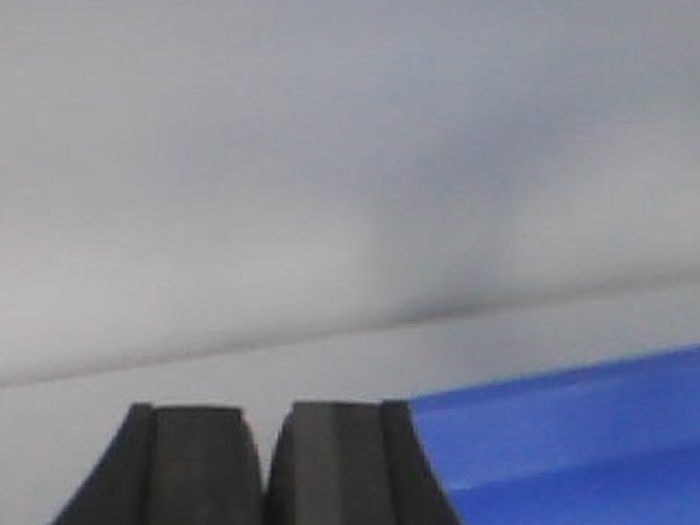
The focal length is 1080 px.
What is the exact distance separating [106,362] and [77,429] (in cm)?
6.2

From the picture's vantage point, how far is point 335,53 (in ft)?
1.733

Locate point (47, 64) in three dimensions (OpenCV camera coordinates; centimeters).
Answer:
(-14.0, -9.1, 48.4)

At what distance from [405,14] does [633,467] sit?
24.0 centimetres

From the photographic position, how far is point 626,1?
0.570 m

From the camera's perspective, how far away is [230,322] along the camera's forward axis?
0.555 meters

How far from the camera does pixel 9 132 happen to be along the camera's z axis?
1.602 feet

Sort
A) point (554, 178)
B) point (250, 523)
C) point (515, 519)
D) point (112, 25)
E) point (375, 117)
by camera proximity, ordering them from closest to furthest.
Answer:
point (250, 523)
point (515, 519)
point (112, 25)
point (375, 117)
point (554, 178)

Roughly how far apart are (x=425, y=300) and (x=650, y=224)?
0.452ft

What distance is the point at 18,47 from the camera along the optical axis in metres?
0.477

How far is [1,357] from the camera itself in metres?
0.520

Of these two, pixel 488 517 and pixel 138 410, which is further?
pixel 488 517

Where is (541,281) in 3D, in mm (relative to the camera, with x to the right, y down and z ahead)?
(106, 10, 608)

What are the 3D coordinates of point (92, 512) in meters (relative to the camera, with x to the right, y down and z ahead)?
(-0.022, 0.022, 0.093)

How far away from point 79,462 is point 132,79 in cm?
17.7

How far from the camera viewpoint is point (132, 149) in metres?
0.510

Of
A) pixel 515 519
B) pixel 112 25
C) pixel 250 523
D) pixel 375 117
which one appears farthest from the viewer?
pixel 375 117

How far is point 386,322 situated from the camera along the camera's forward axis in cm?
58.4

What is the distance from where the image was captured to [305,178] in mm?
544

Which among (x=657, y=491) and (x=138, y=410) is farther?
(x=657, y=491)

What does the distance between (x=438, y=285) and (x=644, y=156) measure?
13.5 cm

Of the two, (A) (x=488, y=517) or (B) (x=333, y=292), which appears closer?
(A) (x=488, y=517)

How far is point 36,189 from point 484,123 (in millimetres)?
232
